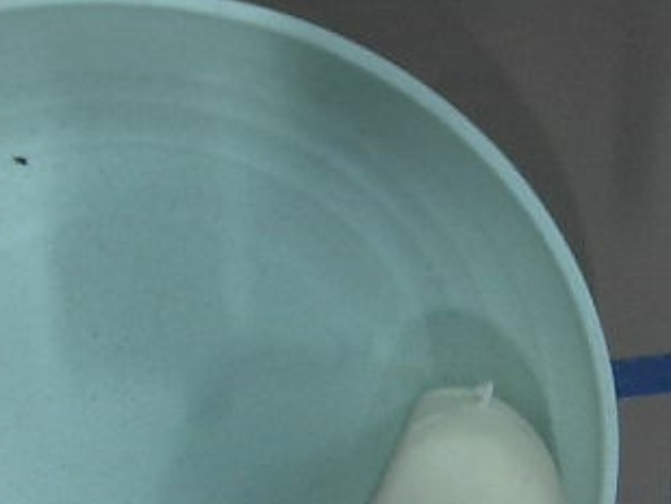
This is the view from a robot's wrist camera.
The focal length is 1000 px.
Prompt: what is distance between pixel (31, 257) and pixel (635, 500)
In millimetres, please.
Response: Roughly 150 mm.

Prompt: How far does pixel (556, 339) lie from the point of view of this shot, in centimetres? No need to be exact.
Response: Looks like 20 cm.

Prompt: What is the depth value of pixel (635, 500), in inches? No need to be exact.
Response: Maybe 9 in.

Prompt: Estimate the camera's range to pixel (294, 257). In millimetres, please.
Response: Around 209 mm.

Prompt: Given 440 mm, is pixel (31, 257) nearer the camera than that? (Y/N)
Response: Y.

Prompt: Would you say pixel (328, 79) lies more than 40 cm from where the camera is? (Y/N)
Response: N.

